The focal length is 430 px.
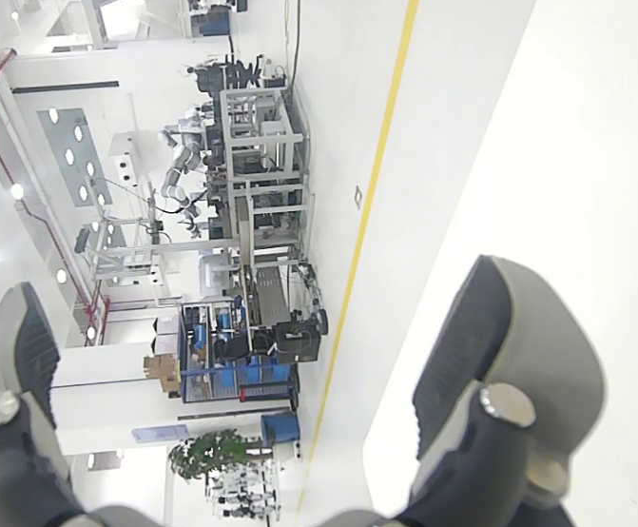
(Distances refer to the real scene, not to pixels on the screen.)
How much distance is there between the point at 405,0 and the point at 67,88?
11.53 meters

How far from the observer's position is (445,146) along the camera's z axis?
1.85 meters

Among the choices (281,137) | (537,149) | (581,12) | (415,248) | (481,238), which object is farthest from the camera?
(281,137)

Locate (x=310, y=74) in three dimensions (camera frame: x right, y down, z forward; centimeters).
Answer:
(-12.1, -174.9, 392.3)

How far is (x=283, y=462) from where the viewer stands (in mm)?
6817

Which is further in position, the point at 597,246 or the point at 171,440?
the point at 171,440

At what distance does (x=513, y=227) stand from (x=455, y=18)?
1.65 meters

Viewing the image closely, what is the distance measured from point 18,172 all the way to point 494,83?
42.598 feet

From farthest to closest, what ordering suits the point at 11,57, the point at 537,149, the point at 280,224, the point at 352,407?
1. the point at 11,57
2. the point at 280,224
3. the point at 352,407
4. the point at 537,149

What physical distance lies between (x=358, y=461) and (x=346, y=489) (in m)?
0.65

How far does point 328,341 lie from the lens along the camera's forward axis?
4.18m

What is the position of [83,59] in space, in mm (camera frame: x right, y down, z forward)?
(-6344, -5482, 10193)

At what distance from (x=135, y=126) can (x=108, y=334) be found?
18.532 feet

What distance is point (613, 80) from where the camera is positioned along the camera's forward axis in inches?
10.97

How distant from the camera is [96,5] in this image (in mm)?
10430

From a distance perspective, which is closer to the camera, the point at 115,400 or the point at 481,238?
the point at 481,238

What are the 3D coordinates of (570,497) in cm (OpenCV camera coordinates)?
(17.5, 16.9, 35.2)

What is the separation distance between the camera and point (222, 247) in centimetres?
498.8

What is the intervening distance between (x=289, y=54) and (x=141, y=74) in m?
7.68

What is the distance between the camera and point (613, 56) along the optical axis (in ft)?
0.91

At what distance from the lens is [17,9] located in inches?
407.35

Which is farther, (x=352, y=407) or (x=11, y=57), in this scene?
(x=11, y=57)

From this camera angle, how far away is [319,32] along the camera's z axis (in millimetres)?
3510
